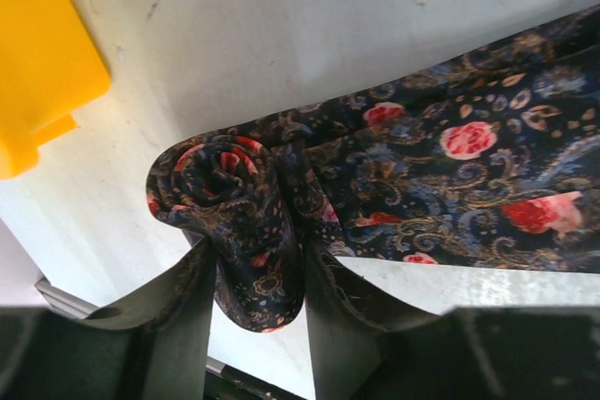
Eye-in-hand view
<question>Does reaching the yellow bin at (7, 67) mean moving the hand left or right?</question>
<answer>left</answer>
<question>Please estimate how far the yellow bin lies ahead of the gripper tips along its pointing axis. Measure in cm. Number only.</question>
<answer>3.6</answer>
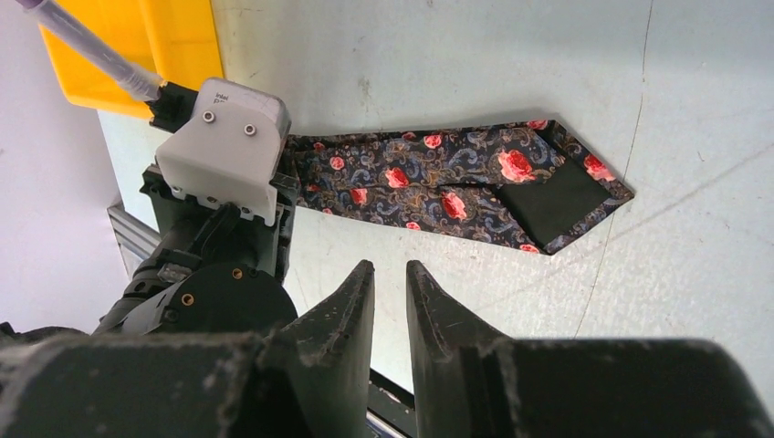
<question>Does reaching the smooth yellow plastic bin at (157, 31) mean moving the hand left or right?</question>
<answer>left</answer>
<question>Please estimate how far the smooth yellow plastic bin lies ahead of the gripper tips along its pointing axis. Measure in cm. Number only.</question>
<answer>21.6</answer>
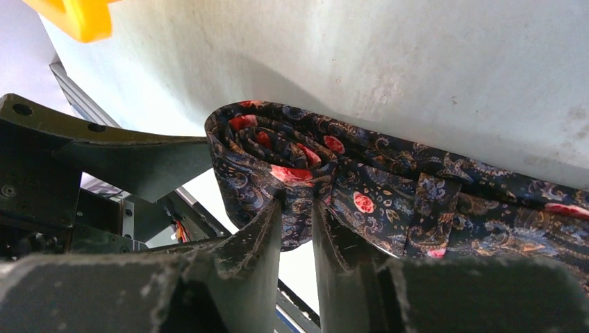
<question>Does reaching the smooth yellow plastic bin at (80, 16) mean moving the hand left or right?</question>
<answer>left</answer>
<question>Please estimate how far the smooth yellow plastic bin lies ahead of the gripper tips along its pointing axis. Measure in cm. Number only.</question>
<answer>3.2</answer>
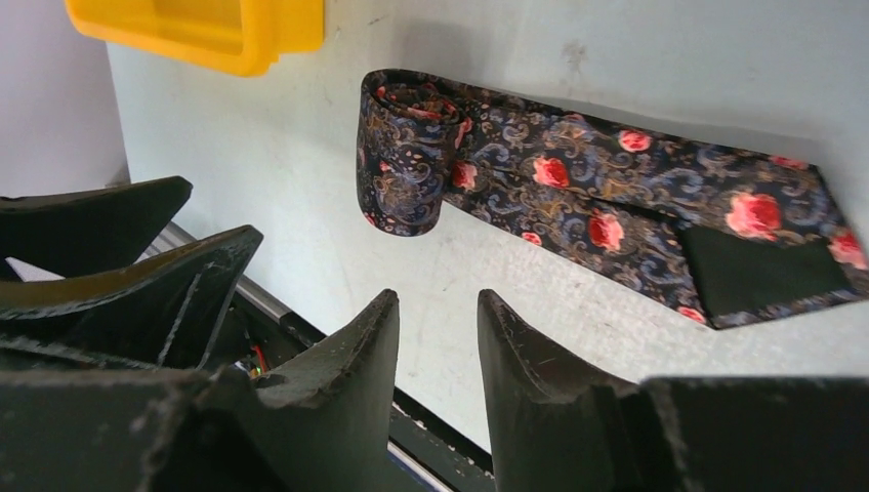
<question>Does reaching the smooth yellow plastic bin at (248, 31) mean moving the hand left or right?</question>
<answer>left</answer>
<question>Please estimate how far the smooth yellow plastic bin lies ahead of the gripper tips along its pointing axis. Measure in cm. Number only.</question>
<answer>15.3</answer>
